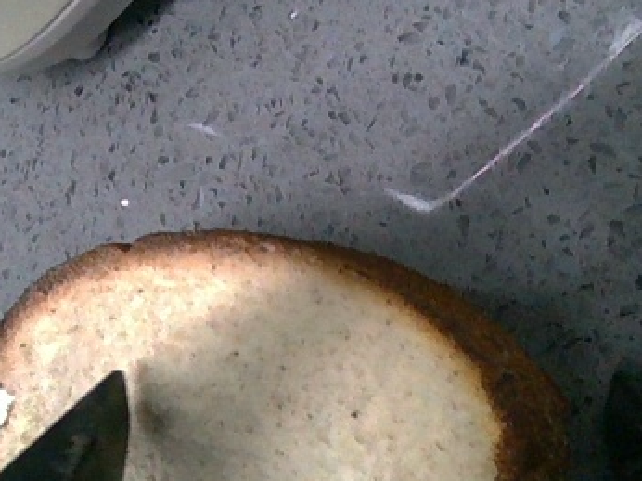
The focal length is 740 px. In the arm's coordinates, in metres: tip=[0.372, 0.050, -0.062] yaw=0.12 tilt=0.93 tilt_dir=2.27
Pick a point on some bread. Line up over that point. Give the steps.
Bread: pixel (344, 468)
Where the gripper would land: (352, 393)
Offset right in the picture ≈ 0.005 m
Offset up in the picture ≈ -0.009 m
Picture right, in the arm's axes = (cos(yaw), sin(yaw)) = (cos(0.12), sin(0.12)) = (0.993, 0.120)
Picture up, in the arm's axes = (-sin(yaw), cos(yaw)) = (-0.120, 0.993)
Move = offset right * picture right + offset up * picture up = 0.005 * (0.993, 0.120) + (-0.009) * (-0.120, 0.993) = (0.006, -0.008) m
Goal = tip + move = (0.372, 0.050) + (0.006, -0.008) = (0.378, 0.042) m
Distance to move = sqrt(0.006^2 + (-0.008)^2) = 0.010 m
Already lined up (within 0.02 m)? 0.010 < 0.02, so yes
